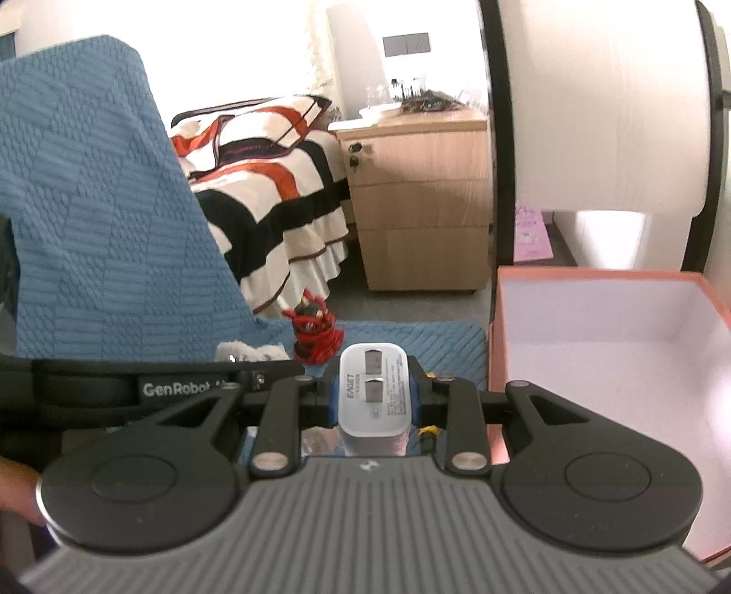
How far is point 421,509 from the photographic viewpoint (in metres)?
0.04

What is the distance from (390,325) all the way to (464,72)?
3.411 ft

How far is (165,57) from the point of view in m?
1.06

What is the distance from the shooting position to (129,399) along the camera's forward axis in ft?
0.26

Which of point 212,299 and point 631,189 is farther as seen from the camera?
point 212,299

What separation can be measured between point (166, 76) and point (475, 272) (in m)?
1.53

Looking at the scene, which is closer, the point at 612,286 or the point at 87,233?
the point at 87,233

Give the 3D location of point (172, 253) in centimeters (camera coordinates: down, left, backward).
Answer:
(-4.1, 26.4, -39.2)

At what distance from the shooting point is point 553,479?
0.05 meters

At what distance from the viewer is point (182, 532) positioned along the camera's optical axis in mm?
35

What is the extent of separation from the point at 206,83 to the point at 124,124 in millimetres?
1046

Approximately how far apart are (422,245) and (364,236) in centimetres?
18.0

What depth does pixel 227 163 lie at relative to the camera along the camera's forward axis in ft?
2.80

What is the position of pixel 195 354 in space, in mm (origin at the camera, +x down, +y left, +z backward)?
(96, 246, -420)

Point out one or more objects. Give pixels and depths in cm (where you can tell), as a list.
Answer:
- striped bed (265,183): 70.1 cm
- white plug adapter (375,389): 10.5 cm
- orange box (612,343): 37.2 cm
- yellow screwdriver (430,430)

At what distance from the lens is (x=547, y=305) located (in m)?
0.37

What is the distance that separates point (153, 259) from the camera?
14.30 inches

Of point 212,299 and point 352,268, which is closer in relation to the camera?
point 212,299
